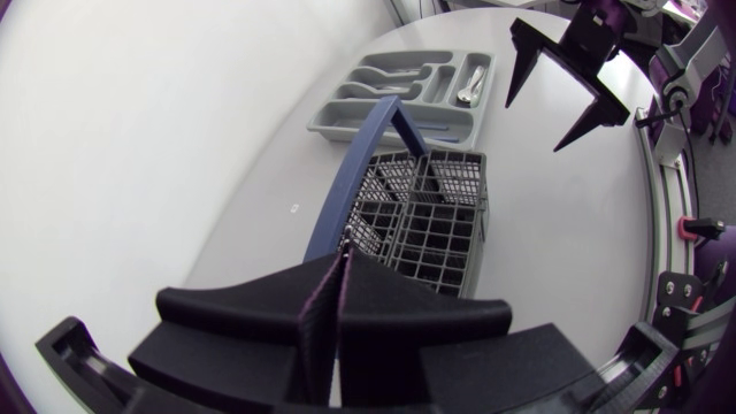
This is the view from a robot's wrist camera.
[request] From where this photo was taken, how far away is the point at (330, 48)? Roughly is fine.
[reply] 88 cm from the camera.
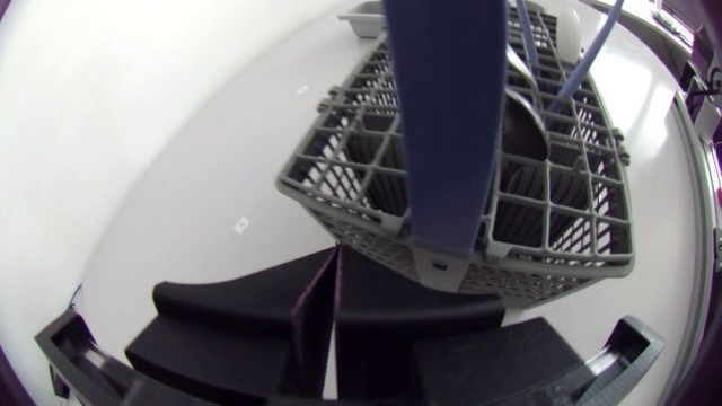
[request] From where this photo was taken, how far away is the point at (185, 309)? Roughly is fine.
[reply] 4 cm from the camera.
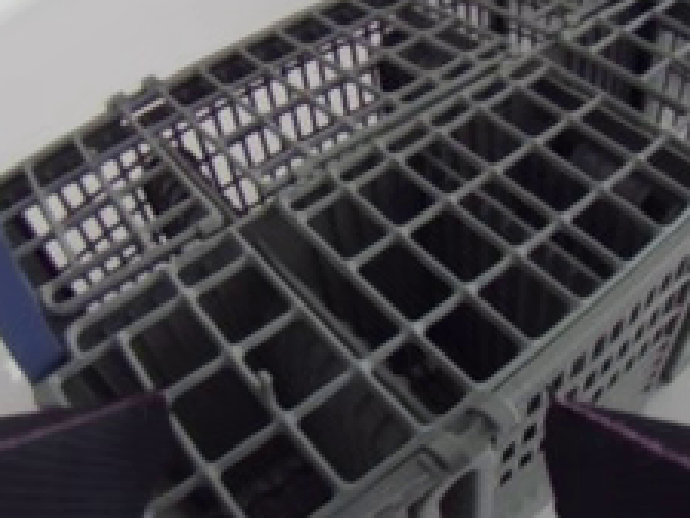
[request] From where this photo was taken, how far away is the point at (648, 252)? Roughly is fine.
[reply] 15 cm from the camera.
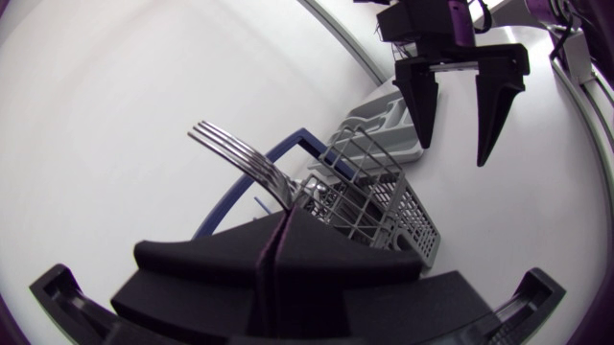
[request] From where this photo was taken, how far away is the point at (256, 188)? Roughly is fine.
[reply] 80 cm from the camera.
